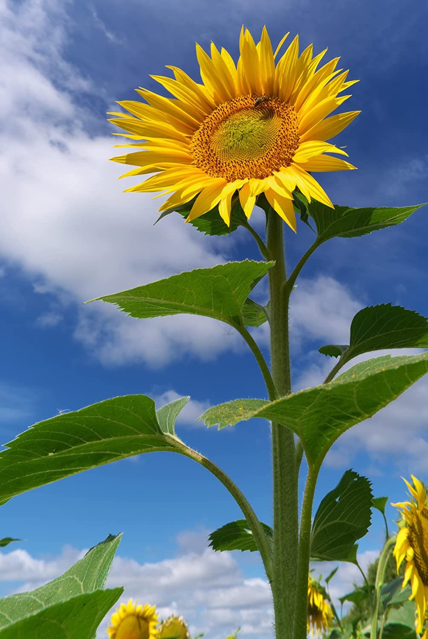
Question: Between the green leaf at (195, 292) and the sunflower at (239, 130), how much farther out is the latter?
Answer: ~0.134 m.

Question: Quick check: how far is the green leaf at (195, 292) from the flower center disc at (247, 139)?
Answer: ~0.204 m.

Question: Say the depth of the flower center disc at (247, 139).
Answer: ~0.826 m.

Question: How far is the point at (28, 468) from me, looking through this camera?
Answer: ~0.722 m.

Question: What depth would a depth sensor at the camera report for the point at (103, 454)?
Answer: ~0.740 m.

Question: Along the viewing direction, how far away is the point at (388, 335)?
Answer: ~0.802 m.

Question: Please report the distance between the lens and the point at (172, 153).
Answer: ~0.809 m.

